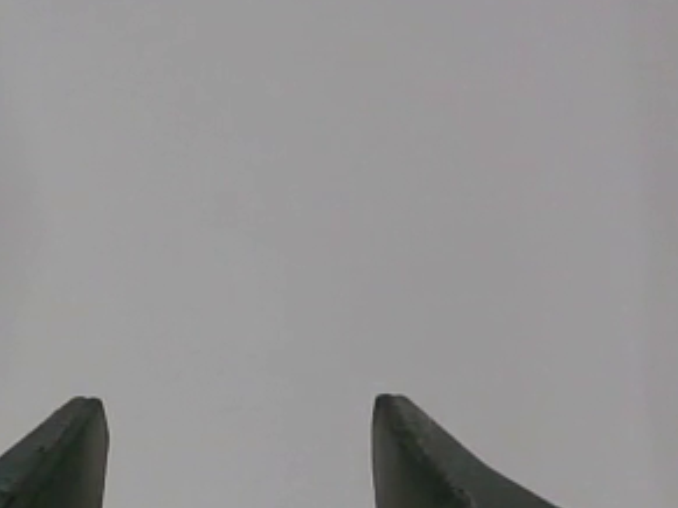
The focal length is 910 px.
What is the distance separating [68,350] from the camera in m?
0.283

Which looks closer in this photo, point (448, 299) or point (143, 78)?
point (143, 78)

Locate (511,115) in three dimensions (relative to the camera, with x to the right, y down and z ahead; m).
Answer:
(0.069, -0.057, 0.387)

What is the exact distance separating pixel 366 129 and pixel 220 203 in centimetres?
6.7

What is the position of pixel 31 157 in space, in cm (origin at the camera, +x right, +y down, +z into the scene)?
(-9.3, -3.0, 26.9)

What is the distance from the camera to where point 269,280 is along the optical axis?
1.068 ft

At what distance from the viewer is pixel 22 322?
0.893 ft

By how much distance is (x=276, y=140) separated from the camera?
320 mm

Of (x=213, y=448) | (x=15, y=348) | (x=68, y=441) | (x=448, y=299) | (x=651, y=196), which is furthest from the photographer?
(x=651, y=196)

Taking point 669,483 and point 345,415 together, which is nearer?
point 345,415

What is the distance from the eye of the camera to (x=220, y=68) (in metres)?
0.304

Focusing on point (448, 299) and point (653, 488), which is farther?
point (653, 488)

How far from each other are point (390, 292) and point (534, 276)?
0.268ft

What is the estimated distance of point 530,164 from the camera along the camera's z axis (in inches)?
15.66

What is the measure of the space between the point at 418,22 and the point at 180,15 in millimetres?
100

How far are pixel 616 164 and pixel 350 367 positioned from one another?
16.7 cm

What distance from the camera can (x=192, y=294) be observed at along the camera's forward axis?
30.7 centimetres

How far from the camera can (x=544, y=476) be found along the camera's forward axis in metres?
0.431

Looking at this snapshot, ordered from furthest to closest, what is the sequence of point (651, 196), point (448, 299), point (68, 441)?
point (651, 196) > point (448, 299) > point (68, 441)

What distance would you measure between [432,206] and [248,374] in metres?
0.102

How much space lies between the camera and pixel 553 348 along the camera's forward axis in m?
0.424

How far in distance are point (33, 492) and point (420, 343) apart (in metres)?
0.283

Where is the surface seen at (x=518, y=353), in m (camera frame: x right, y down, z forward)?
(0.077, 0.043, 0.410)
